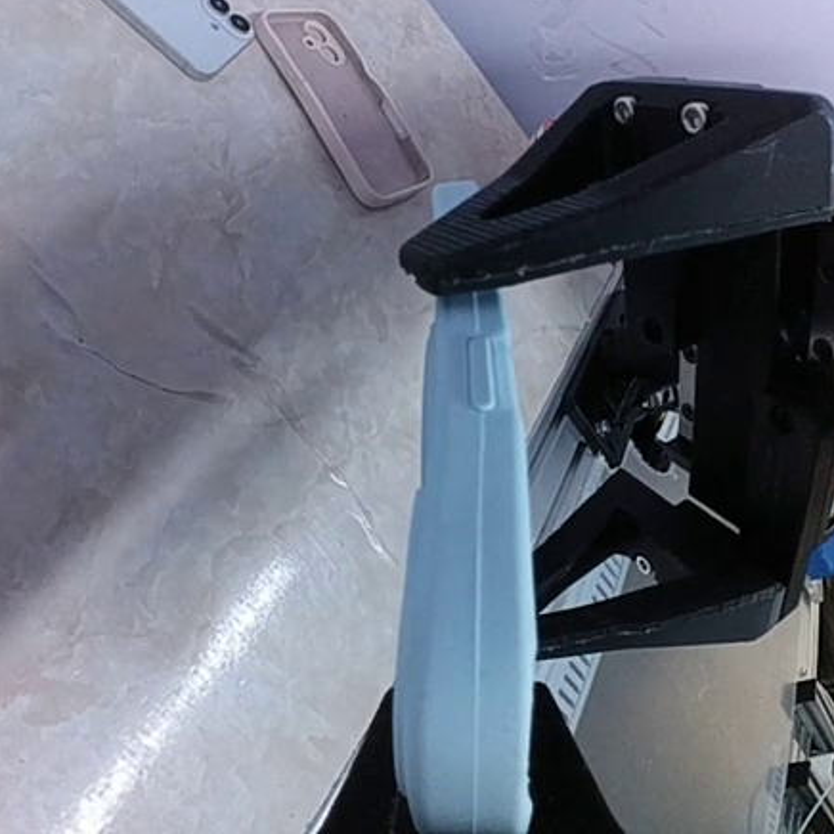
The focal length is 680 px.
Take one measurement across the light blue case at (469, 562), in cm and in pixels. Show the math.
Real size ≈ 1.3 cm
Edges: (408, 560), (530, 564)
Size in the image = √((530 - 408)² + (564 - 560)²) = 122 px
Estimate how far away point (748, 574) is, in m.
0.158
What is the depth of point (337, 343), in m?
0.338
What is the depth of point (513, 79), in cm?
66.6
